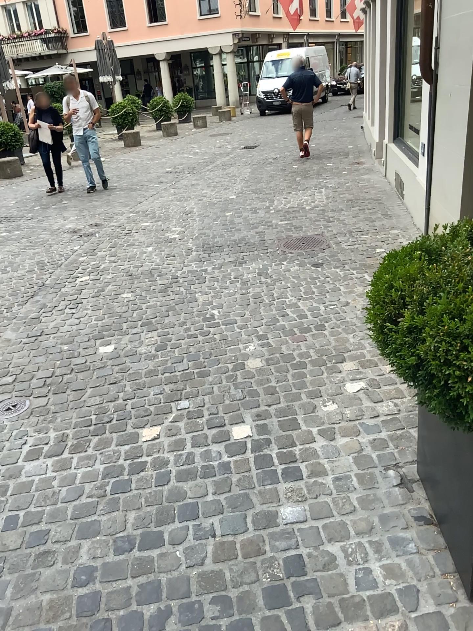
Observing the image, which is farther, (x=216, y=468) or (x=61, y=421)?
(x=61, y=421)

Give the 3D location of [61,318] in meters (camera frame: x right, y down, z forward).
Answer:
(-1.36, 0.07, 4.14)

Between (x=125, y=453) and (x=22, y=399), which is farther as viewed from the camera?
(x=22, y=399)

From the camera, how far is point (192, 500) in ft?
7.10

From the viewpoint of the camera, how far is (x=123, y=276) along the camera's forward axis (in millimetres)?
4902

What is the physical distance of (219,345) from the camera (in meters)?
3.42

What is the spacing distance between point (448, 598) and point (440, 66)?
3643mm

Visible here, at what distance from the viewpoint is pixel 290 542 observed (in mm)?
1910

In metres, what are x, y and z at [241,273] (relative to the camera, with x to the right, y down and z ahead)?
(0.05, -0.30, 4.59)

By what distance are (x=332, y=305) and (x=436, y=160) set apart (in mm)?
1592

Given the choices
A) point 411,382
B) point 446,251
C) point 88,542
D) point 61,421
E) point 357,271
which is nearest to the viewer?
point 411,382

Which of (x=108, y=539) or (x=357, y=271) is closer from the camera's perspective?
(x=108, y=539)

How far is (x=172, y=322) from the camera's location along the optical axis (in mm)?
3832

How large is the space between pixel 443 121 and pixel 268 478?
3197mm

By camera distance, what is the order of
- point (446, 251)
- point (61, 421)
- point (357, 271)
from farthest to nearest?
point (357, 271), point (61, 421), point (446, 251)

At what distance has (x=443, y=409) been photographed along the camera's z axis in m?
1.43

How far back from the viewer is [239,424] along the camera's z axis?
2.61 metres

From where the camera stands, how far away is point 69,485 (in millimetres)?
2328

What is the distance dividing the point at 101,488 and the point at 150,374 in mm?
955

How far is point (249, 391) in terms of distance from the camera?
2867 mm

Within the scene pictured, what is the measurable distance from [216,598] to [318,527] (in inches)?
17.9

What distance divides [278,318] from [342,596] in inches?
85.5

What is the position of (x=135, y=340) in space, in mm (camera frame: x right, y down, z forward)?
(-687, 217, 3631)
